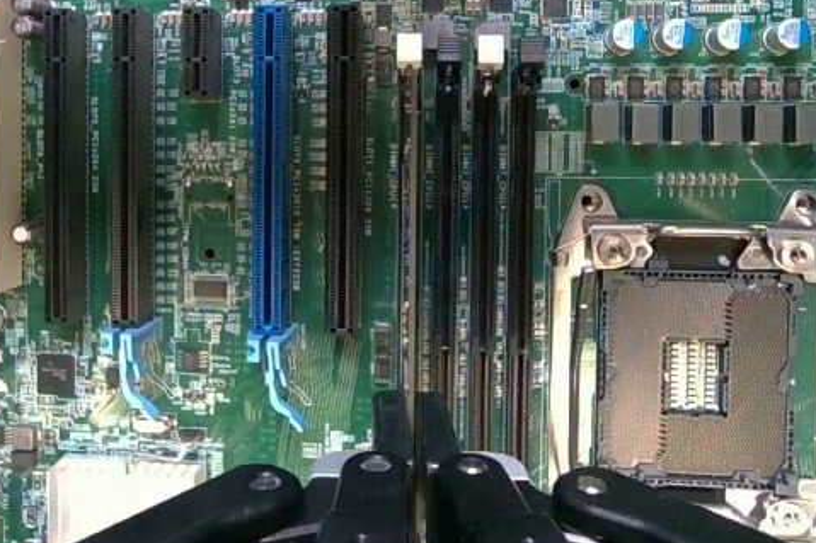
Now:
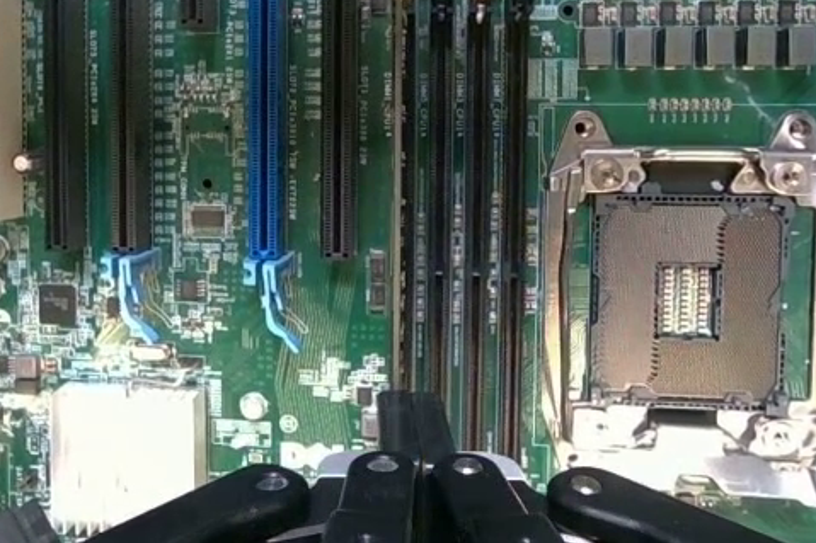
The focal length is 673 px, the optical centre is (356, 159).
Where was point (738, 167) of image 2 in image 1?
[745, 243]
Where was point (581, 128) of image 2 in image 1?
[588, 201]
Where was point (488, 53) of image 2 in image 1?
[494, 126]
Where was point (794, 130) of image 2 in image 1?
[801, 205]
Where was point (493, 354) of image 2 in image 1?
[499, 429]
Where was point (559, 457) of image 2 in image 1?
hidden
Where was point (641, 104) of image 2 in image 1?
[648, 178]
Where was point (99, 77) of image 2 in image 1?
[100, 144]
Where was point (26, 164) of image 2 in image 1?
[25, 235]
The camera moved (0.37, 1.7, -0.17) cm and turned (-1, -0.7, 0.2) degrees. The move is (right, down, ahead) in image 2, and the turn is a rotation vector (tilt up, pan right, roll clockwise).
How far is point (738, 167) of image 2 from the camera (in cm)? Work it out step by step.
In image 1: (745, 243)
Lens distortion: small
With the camera's turn undone = (745, 243) rotated by (1, 0.7, -0.2) degrees = (756, 230)
Disparity in y = 230 - 167 = 63 px
Pixels from centre = 230 - 159 = 71 px
Depth = (focal length * move down - pixels from centre * move ahead) / disparity = (673 * 1.7 - 71 * (-0.17)) / 63 = (1144.1 - (-12.07)) / 63 = 1156.17 / 63 = 18.4 cm
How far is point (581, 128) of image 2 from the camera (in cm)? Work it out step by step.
In image 1: (588, 201)
Lens distortion: small
With the camera's turn undone = (588, 201) rotated by (1, 0.7, -0.2) degrees = (597, 189)
Disparity in y = 189 - 128 = 61 px
Pixels from centre = 189 - 159 = 30 px
Depth = (focal length * move down - pixels from centre * move ahead) / disparity = (673 * 1.7 - 30 * (-0.17)) / 61 = (1144.1 - (-5.1)) / 61 = 1149.2 / 61 = 18.8 cm
